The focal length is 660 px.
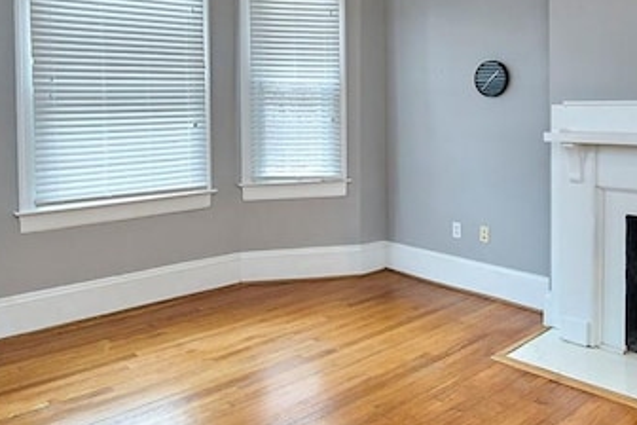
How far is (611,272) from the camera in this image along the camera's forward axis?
3.52 m

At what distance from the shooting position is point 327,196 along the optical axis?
501 cm

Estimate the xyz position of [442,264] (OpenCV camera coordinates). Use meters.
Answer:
(0.91, 0.37, 4.86)

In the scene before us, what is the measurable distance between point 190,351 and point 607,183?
2.40m

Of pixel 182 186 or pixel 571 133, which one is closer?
pixel 571 133

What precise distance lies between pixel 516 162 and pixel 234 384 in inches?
91.3

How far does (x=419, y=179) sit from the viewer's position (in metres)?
4.96

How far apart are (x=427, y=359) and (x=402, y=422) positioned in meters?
0.71

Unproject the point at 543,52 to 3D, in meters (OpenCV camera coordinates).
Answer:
(1.40, -1.00, 4.04)

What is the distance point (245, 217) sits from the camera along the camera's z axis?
4.89 meters

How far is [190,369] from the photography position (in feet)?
11.1

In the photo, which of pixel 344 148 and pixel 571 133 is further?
pixel 344 148

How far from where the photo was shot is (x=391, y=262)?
5249 millimetres

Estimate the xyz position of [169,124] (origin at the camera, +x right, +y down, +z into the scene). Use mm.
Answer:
(-1013, -604, 4411)

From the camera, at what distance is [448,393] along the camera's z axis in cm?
309

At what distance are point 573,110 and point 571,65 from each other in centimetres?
29

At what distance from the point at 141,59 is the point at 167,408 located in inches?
90.6

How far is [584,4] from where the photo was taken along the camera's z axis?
3.57 meters

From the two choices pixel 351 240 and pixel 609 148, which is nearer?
pixel 609 148

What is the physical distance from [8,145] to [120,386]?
1.56 meters

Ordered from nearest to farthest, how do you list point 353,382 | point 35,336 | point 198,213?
1. point 353,382
2. point 35,336
3. point 198,213

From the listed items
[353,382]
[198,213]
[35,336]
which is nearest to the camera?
[353,382]

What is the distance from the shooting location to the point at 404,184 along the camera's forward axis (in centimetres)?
509
